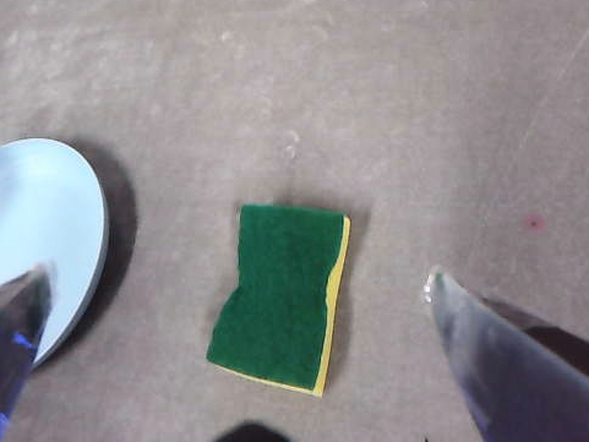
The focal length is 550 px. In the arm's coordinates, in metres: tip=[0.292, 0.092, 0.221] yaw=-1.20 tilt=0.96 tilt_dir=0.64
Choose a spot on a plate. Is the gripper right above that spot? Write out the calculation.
Plate: at (3, 244)
Spot straight below the gripper: (376, 410)
Gap right in the picture ≈ -0.285 m
Gap up in the picture ≈ 0.138 m
Picture right, in the arm's axes = (cos(yaw), sin(yaw)) = (cos(-1.20), sin(-1.20)) = (0.362, -0.932)
Picture up, in the arm's axes = (-sin(yaw), cos(yaw)) = (0.932, 0.362)
Move = gap right · picture right + gap up · picture up = -0.285 · (0.362, -0.932) + 0.138 · (0.932, 0.362) = (0.025, 0.316) m
Goal = tip + move = (0.292, 0.092) + (0.025, 0.316) = (0.317, 0.408) m
Distance to move = √(0.025² + 0.316²) = 0.317 m
Lined up (within 0.02 m)? 0.317 ≥ 0.02, so no
